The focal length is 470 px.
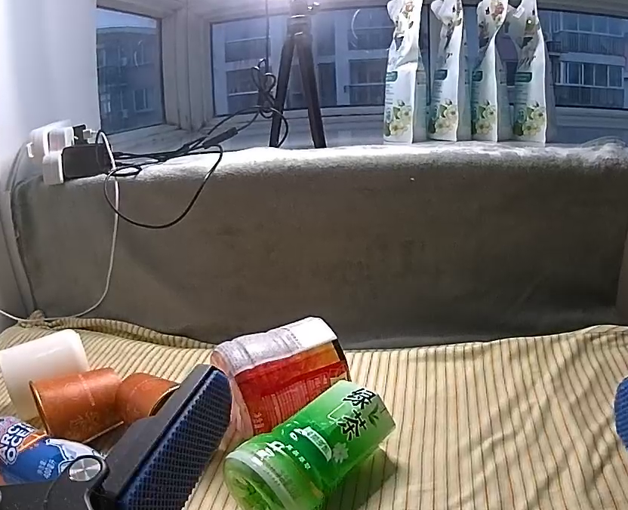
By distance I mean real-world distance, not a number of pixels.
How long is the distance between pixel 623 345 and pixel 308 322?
1.027 feet

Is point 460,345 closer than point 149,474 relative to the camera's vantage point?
No

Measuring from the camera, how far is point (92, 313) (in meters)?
0.613

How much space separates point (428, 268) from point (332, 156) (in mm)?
160

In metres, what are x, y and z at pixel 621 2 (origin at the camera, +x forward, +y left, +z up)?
(0.942, -0.815, 0.716)

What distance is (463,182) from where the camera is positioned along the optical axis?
1.515ft

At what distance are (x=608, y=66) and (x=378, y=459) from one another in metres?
1.269

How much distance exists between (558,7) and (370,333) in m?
1.079

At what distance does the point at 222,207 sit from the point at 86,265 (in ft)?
0.766

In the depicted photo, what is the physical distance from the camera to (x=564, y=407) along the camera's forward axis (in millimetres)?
332

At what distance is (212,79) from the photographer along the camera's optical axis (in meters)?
1.274

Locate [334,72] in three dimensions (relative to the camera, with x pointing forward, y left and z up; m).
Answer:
(1.215, -0.042, 0.501)

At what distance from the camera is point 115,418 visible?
37.3cm

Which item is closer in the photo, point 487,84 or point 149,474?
point 149,474

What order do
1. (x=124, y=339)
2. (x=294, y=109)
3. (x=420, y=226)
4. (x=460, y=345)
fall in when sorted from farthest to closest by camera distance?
1. (x=294, y=109)
2. (x=124, y=339)
3. (x=420, y=226)
4. (x=460, y=345)

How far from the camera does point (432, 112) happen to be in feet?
2.057

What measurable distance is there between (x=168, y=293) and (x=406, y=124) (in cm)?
39.0

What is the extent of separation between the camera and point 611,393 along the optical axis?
331 mm

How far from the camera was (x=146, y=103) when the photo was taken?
1.188 m

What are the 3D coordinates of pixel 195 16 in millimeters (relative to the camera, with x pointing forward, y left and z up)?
(1181, 372, 665)

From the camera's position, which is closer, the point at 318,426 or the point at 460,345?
the point at 318,426

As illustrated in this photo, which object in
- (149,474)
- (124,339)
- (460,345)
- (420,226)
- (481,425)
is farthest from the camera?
(124,339)

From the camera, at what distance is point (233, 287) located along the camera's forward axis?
549 mm
